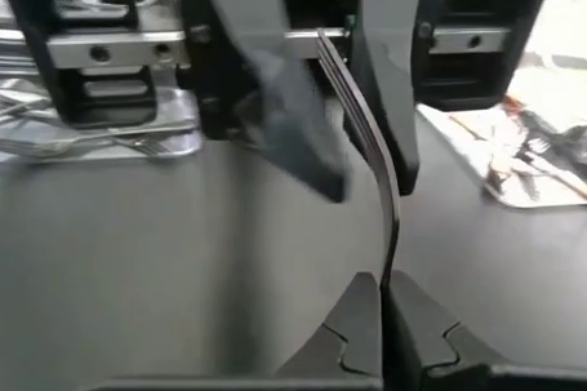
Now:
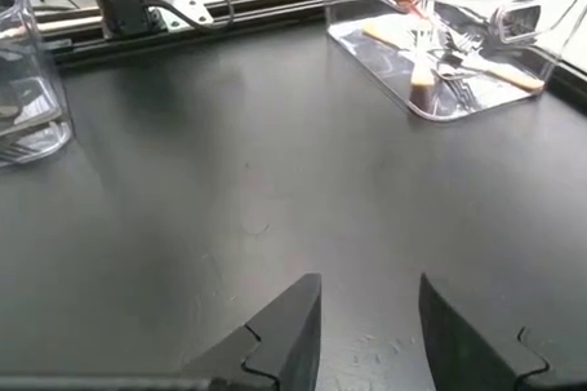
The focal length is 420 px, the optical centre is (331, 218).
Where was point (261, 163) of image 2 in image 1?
[361, 206]
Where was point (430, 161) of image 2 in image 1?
[502, 238]
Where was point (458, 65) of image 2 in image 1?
[529, 163]
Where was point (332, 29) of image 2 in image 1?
[423, 108]
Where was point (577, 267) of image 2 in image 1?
out of view
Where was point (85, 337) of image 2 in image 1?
[217, 314]
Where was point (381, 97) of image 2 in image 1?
[461, 175]
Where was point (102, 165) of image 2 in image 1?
[227, 176]
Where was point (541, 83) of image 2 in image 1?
out of view
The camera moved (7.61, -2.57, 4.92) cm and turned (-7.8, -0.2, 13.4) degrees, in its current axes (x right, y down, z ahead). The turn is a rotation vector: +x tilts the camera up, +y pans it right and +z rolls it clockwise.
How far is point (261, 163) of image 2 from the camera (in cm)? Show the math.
Same point in image 1: (361, 206)
Lens distortion: small
With the camera's turn undone = (361, 206) rotated by (7.8, 0.2, -13.4) degrees = (353, 142)
Parallax in x = 353 − 261 = 92 px
Pixels from centre = 353 − 331 = 22 px
Depth = (focal length × move right − pixels from centre × move ahead) / parallax = (420 × 7.61 − 22 × 4.92) / 92 = (3196.2 − 108.24) / 92 = 3087.96 / 92 = 33.6 cm
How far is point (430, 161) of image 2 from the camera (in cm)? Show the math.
Same point in image 1: (502, 238)
Lens distortion: small
With the camera's turn undone = (502, 238) rotated by (7.8, 0.2, -13.4) degrees = (499, 140)
Parallax in x = 499 − 430 = 69 px
Pixels from centre = 499 − 331 = 168 px
Depth = (focal length × move right − pixels from centre × move ahead) / parallax = (420 × 7.61 − 168 × 4.92) / 69 = (3196.2 − 826.56) / 69 = 2369.64 / 69 = 34.3 cm
